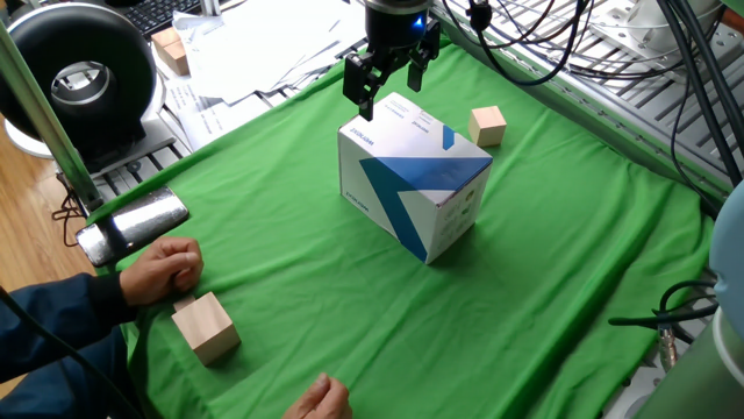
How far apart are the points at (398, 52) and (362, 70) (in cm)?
5.3
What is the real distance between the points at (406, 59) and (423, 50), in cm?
5.3
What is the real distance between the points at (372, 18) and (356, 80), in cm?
7.5
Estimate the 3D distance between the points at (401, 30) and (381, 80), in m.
0.076
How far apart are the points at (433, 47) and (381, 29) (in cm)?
11.5
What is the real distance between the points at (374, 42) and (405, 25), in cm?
4.6
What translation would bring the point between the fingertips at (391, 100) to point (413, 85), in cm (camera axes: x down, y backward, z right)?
-2.4, -1.4, 3.2
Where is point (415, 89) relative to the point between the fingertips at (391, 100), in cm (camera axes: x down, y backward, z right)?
-1.9, -1.4, 3.5
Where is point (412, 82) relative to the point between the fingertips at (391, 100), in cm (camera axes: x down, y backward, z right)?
-2.9, -1.2, 3.0
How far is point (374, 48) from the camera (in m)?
0.647
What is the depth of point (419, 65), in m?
0.727
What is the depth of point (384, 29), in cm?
62.2
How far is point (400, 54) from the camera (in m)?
0.677
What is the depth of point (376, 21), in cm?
62.0
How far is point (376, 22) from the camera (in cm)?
62.2
